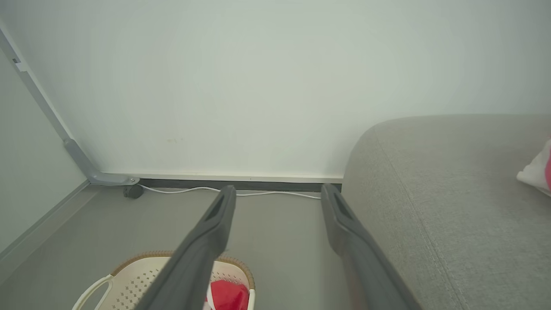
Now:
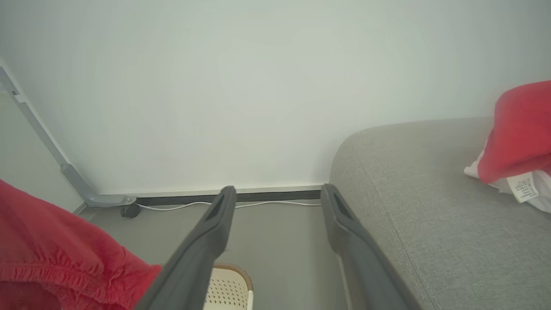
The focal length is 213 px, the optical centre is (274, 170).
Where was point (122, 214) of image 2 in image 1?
[124, 194]
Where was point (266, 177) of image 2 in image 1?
[275, 165]
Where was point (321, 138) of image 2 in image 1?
[338, 127]
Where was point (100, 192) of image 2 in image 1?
[103, 170]
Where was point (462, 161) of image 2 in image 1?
[512, 164]
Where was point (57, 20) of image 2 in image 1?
out of view
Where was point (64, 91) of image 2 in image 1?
[67, 61]
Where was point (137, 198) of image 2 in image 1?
[140, 178]
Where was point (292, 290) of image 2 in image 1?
[296, 288]
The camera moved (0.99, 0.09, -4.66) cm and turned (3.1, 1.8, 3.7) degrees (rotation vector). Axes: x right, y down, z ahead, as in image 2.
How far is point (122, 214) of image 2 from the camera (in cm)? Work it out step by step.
Match in image 1: (124, 194)
Lens distortion: small
With the camera's turn undone = (124, 194) rotated by (-3.1, -1.8, -3.7) degrees = (115, 217)
Disparity in x = 115 - 122 = -7 px, too small to triangulate
Depth by eye ~ 83.8 cm
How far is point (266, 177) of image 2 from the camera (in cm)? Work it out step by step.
Match in image 1: (275, 165)
Lens distortion: small
With the camera's turn undone = (275, 165) rotated by (-3.1, -1.8, -3.7) degrees = (268, 177)
Disparity in x = 268 - 266 = 2 px, too small to triangulate
Depth by eye ~ 80.2 cm
